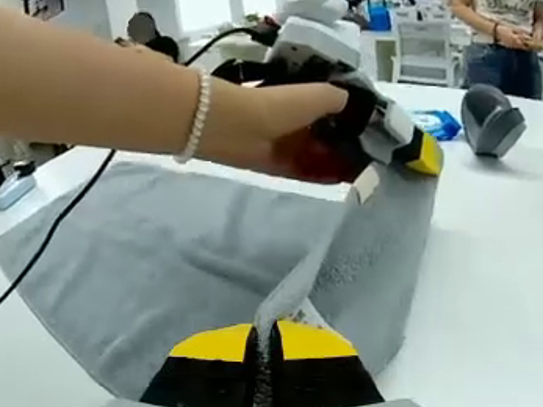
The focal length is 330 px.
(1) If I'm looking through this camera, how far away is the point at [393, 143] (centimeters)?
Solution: 24.8 cm
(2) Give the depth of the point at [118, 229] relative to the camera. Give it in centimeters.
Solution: 42.8 cm
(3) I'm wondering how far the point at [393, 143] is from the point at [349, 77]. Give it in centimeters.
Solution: 6.3 cm
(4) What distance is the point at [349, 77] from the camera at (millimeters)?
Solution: 227 mm
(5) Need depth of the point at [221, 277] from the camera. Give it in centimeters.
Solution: 33.4 cm
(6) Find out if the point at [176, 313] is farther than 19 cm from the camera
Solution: Yes
